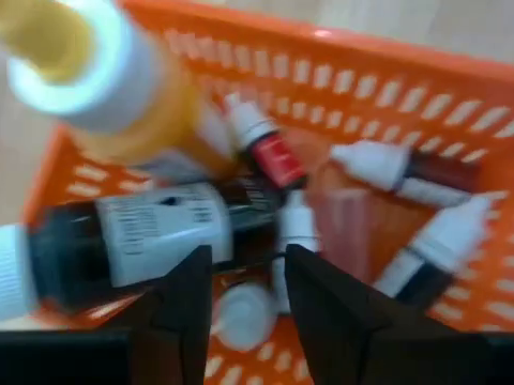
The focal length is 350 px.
Question: Is the white cap near (0,273) more or less of a hazard to an arm working on the left side of the view than to one on the right?
Answer: More

Question: If the white cap near (0,273) and the small white-capped bottle near (244,317) swapped places, would the white cap near (0,273) end up farther left in the picture?
Answer: No

